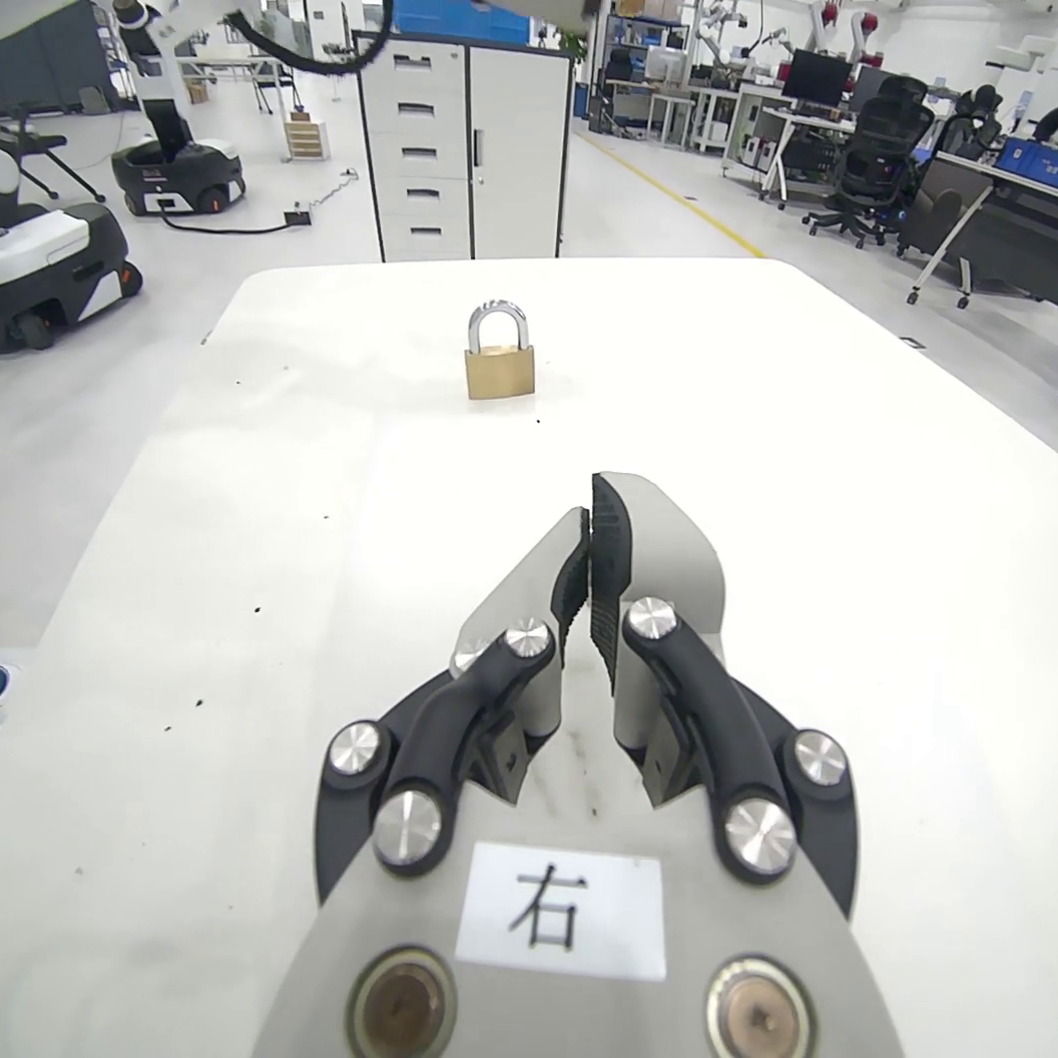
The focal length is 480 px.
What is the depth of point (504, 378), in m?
0.318
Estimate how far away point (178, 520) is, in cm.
23.6
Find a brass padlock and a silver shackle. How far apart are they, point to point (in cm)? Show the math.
Brass padlock: pixel (494, 369), depth ≈ 31.3 cm
Silver shackle: pixel (512, 310), depth ≈ 29.5 cm
Offset in the image plane ≈ 3.5 cm
Depth offset = 31.3 - 29.5 = 1.8 cm
Distance = √(offset in the image plane² + depth offset²) = √(3.5² + 1.8²) = 3.9 cm
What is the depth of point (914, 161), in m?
3.294
